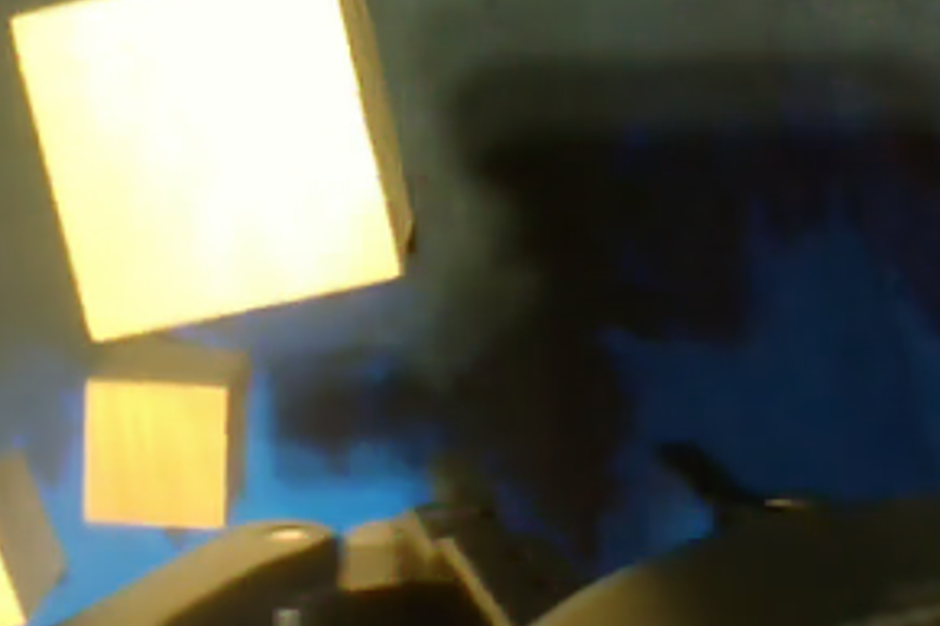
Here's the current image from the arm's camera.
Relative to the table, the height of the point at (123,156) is 5.9 cm.
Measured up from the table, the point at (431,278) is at 0.0 cm.
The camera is 30.8 cm above the table.
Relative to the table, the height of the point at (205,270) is 5.9 cm.
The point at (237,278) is 5.9 cm above the table.
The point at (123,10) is 5.8 cm above the table.
